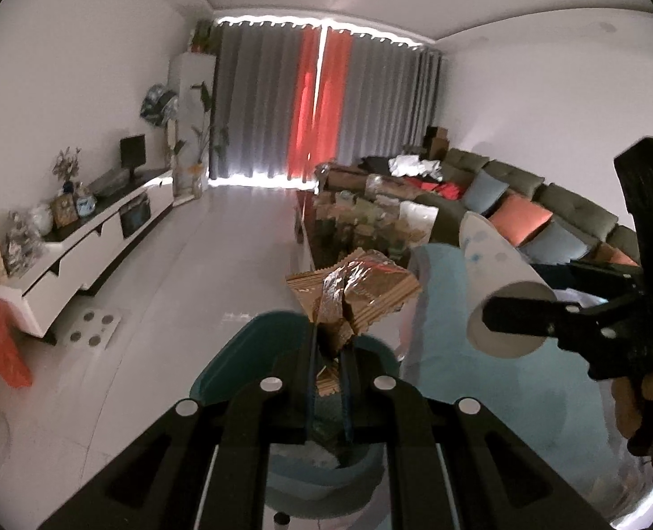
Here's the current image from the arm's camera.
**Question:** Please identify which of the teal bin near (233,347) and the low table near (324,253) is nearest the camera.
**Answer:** The teal bin

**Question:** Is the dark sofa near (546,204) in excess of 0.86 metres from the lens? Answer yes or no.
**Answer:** Yes

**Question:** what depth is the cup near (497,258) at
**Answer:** Approximately 0.14 metres

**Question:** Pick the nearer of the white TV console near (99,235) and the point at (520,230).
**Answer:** The white TV console near (99,235)

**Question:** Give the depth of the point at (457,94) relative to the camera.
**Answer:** Approximately 2.87 metres

